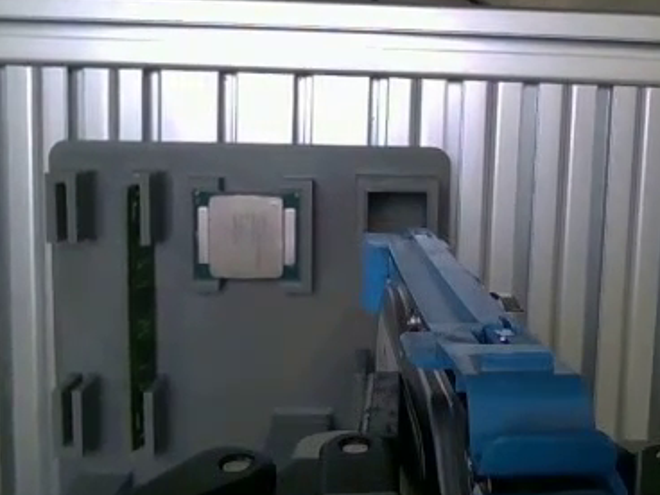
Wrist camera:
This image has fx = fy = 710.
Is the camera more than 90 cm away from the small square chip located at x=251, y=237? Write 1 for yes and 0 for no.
0
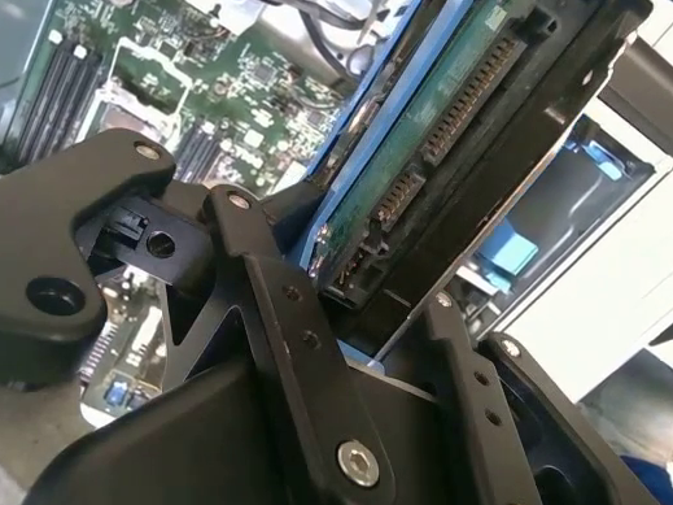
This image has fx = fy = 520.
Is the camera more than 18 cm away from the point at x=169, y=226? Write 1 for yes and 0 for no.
0
